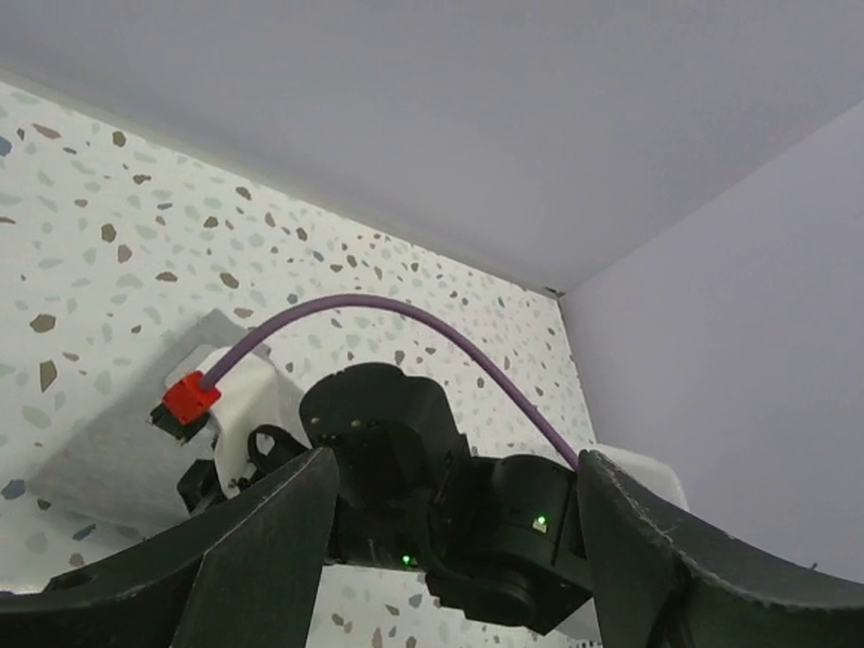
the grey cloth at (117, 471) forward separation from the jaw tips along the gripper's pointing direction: 159 millimetres.
